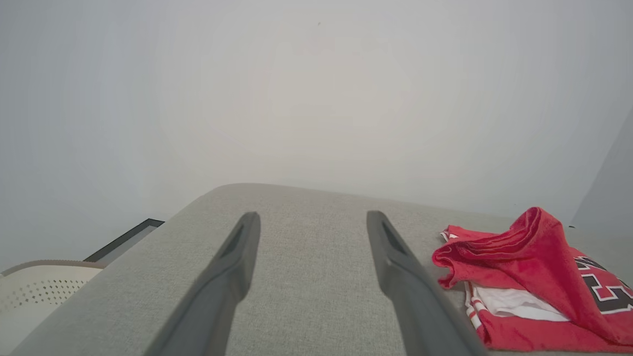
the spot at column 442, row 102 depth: 27 in
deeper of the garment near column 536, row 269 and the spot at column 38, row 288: the spot at column 38, row 288
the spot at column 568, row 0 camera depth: 21 in
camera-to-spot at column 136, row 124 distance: 35 in
